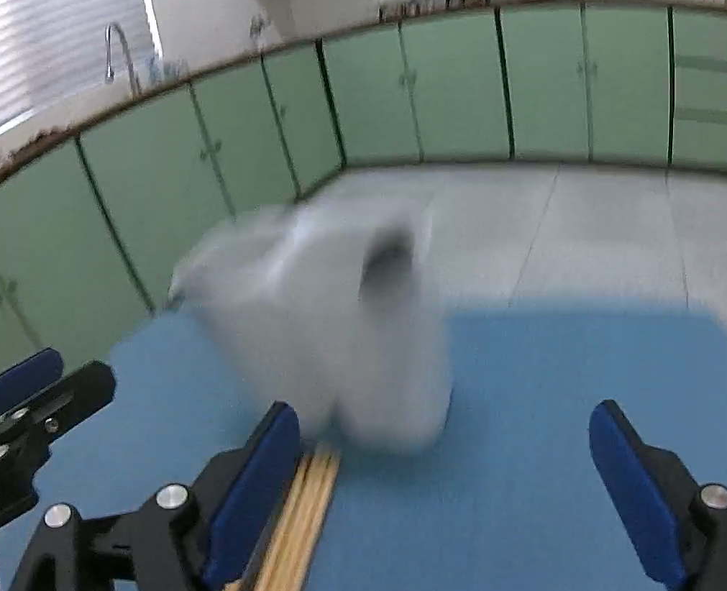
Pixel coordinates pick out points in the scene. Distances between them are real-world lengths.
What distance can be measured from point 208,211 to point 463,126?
3.902 feet

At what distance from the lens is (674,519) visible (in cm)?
5.8

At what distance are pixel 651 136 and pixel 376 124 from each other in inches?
51.96

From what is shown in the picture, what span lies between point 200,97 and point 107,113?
397 mm

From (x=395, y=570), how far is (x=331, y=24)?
2887 mm

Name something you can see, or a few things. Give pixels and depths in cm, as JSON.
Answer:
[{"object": "blue table", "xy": [516, 580], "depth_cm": 17.0}]

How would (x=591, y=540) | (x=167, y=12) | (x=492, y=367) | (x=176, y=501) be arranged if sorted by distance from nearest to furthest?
(x=176, y=501) → (x=591, y=540) → (x=492, y=367) → (x=167, y=12)

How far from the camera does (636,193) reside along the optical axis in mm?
1452

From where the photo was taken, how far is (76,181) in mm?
1145

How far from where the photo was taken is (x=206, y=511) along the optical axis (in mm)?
76

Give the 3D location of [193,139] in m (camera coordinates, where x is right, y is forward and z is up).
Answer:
(-0.648, 1.483, 0.566)

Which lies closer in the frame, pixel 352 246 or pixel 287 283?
pixel 287 283

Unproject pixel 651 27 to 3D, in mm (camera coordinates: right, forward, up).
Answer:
(1055, 1203, 1061)

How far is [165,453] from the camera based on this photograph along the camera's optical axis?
0.301m

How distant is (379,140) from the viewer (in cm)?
218.1

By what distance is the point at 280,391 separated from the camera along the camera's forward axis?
0.270 m

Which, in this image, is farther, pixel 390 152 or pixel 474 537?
pixel 390 152

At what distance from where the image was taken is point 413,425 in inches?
9.93
